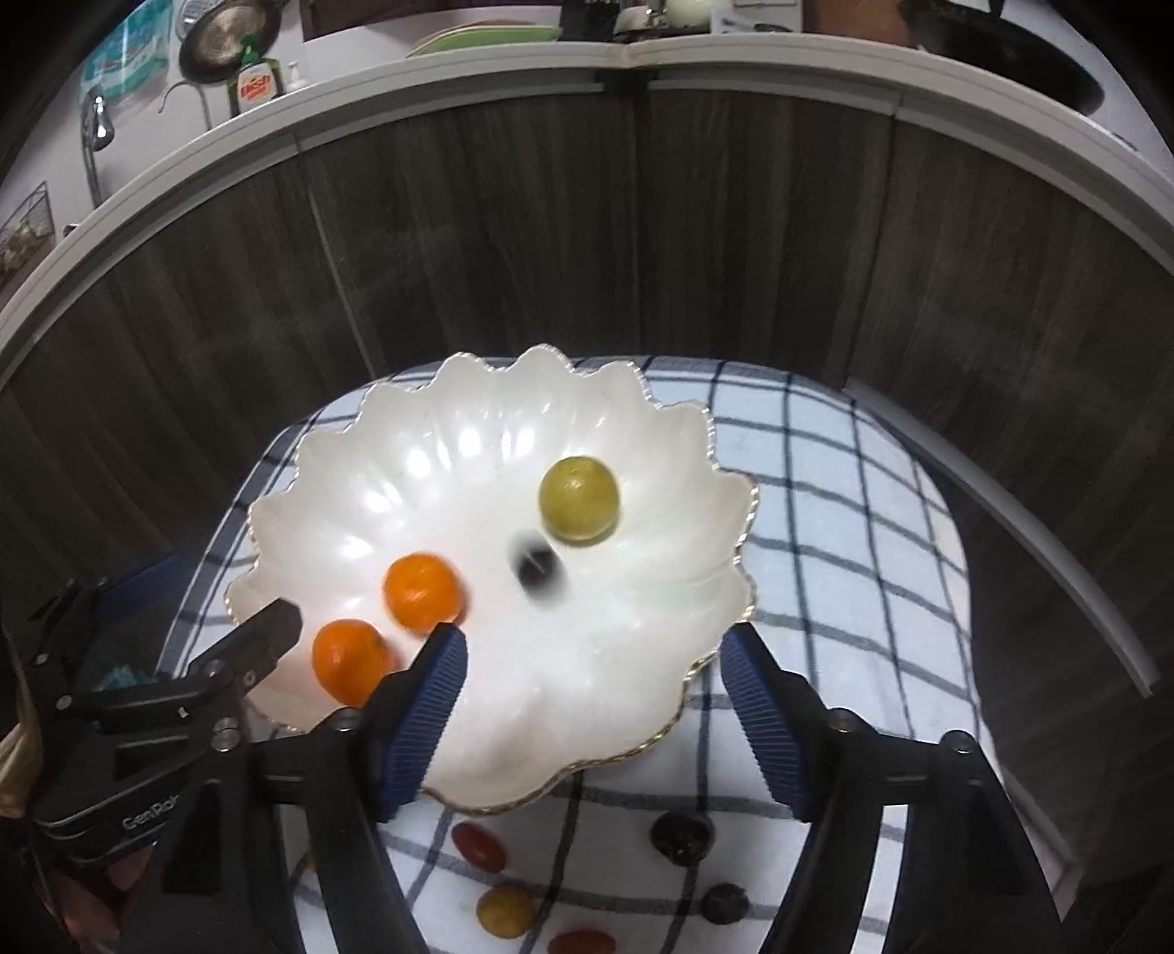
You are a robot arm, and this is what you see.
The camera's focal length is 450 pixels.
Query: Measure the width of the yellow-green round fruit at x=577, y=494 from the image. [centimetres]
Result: 4.5
